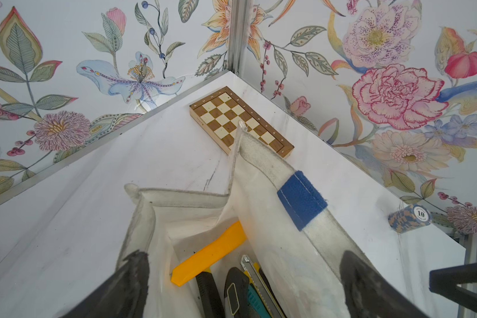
left or right of the gripper, the orange scraper @ <211, 250>? -> Left
fingertips to the orange scraper @ <211, 250>, forward component along the gripper's pointing direction only? Measure in mm. -> Roughly 136mm
Before approaching the art knife @ <260, 284>, how far must I move horizontally and vertically to be lined up? Measure in mm. -> Right: 24mm / down: 233mm
What's the approach distance from the fingertips to the art knife @ <260, 284>? Measure in mm. -> Roughly 128mm
